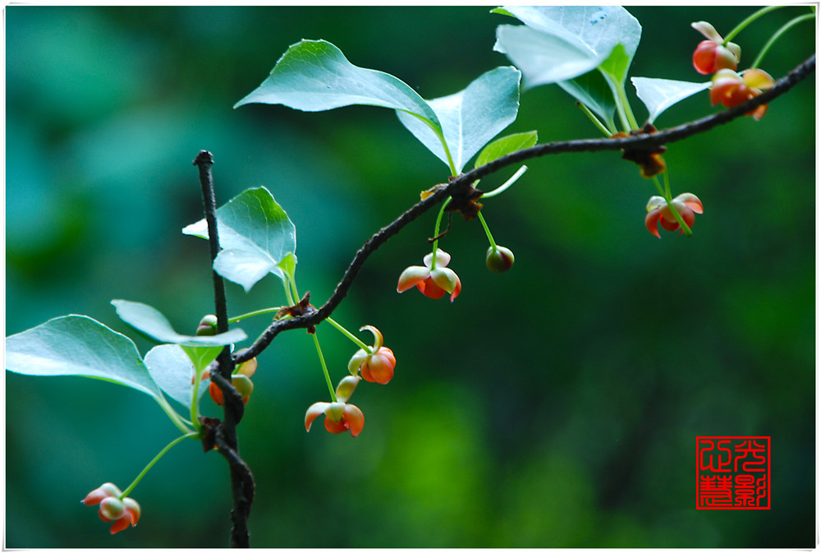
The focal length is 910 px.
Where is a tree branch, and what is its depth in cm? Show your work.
Pixel: (509, 161)
Opposite edges: (234, 358), (813, 54)
Size in the image = √((813 - 234)² + (358 - 54)²) = 654 px
Physical size ≈ 14.5 cm
Distance from the camera = focal length · physical size / size in the image = 910 · 14.5 / 654 = 20.2 cm
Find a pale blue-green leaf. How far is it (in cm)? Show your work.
Pixel: (332, 83)
Opposite edges: (270, 75), (429, 108)
Size in the image = √((429 - 270)² + (108 - 75)²) = 162 px
Physical size ≈ 3.9 cm
Distance from the camera = focal length · physical size / size in the image = 910 · 3.9 / 162 = 21.9 cm
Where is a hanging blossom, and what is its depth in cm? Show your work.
Pixel: (432, 278)
Opposite edges: (399, 278), (458, 277)
Size in the image = √((458 - 399)² + (278 - 277)²) = 59 px
Physical size ≈ 1.5 cm
Distance from the camera = focal length · physical size / size in the image = 910 · 1.5 / 59 = 23.1 cm
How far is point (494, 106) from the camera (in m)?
0.249
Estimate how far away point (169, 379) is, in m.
0.248
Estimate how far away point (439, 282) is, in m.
0.235
